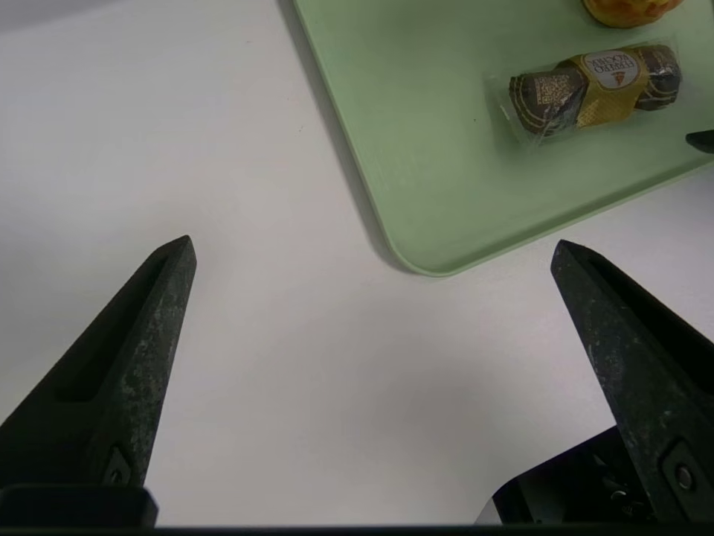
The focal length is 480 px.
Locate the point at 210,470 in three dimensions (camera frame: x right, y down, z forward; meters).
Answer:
(-0.086, 0.119, 0.275)

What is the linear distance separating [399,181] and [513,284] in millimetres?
101

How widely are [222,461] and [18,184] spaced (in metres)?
0.20

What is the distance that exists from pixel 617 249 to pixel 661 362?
0.28 meters

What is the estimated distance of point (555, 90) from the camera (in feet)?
0.96

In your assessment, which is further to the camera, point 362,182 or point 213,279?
point 362,182

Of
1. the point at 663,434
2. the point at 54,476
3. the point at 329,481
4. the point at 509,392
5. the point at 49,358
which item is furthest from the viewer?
the point at 509,392

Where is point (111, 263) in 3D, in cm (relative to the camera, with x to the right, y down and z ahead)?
(-14.1, -0.3, 26.8)

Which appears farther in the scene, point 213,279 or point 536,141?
point 536,141

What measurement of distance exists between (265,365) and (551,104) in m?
0.23

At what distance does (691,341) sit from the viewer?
0.09 meters

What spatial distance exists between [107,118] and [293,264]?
0.14 metres

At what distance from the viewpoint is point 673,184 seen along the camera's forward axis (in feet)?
1.13

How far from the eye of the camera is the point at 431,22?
31.3 cm

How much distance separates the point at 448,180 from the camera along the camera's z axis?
311mm

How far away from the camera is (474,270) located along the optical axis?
1.031ft

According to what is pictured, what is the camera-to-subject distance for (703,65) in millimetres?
355

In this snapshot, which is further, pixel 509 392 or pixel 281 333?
pixel 509 392

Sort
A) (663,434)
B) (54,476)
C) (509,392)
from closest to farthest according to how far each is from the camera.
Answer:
(54,476) < (663,434) < (509,392)

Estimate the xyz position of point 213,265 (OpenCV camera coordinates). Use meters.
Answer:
(-0.085, -0.001, 0.280)

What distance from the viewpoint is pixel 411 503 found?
0.30 m

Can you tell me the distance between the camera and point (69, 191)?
265mm

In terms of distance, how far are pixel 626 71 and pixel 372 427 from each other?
0.27m
